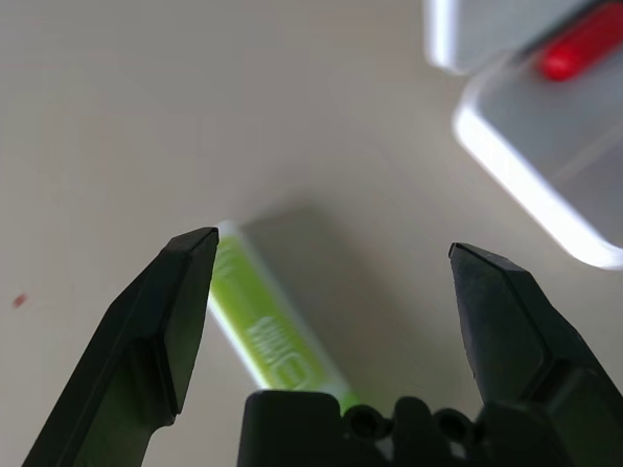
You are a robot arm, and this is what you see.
[request] Which is at a greater distance from the camera, the spot at (605, 108) or the spot at (75, 457)?
[reply] spot at (605, 108)
[request] the spot at (131, 43) or the spot at (413, 85) nearer to camera
[reply] spot at (413, 85)
[request] How far into the scene is the spot at (106, 335), counting from the camera? [cm] Just the number.
[reply] 7.6
[request] Quick check: how far is the spot at (413, 85) from the spot at (131, 43)? [cm] Just the number.
[reply] 14.1
[request] From this vantage point, how far off is the spot at (331, 185)? [cm] Just the number.
[reply] 17.0
[request] Work out how far the spot at (162, 60) is from the camera's viewpoint. [cm] Just the number.
[reply] 20.0
